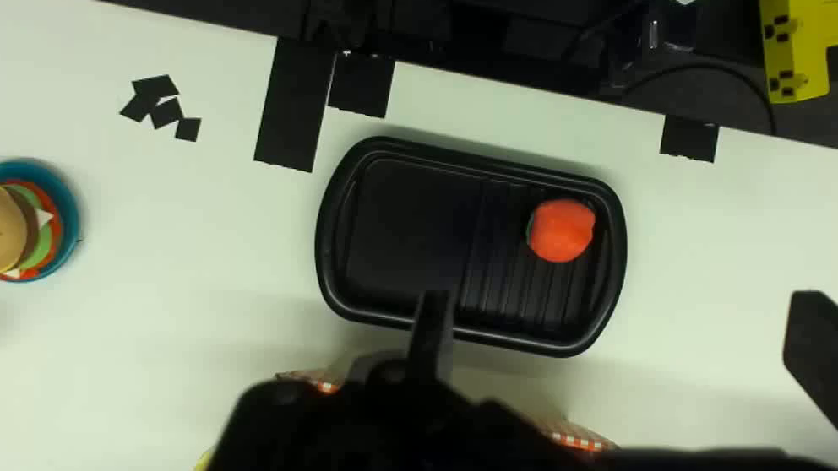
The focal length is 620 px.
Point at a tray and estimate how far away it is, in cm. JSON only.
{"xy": [409, 230], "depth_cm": 53.8}
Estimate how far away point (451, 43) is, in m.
0.54
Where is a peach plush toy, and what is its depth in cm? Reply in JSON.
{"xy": [562, 230], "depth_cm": 48.8}
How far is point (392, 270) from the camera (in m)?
0.54
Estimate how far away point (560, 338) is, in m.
0.53
